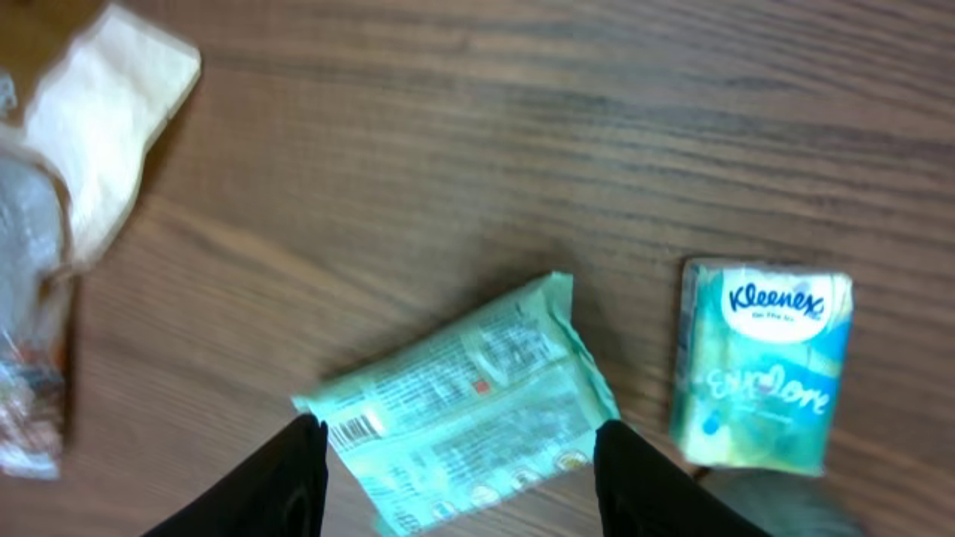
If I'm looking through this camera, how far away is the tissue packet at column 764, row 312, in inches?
6.5
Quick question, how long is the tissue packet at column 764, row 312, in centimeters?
7.4
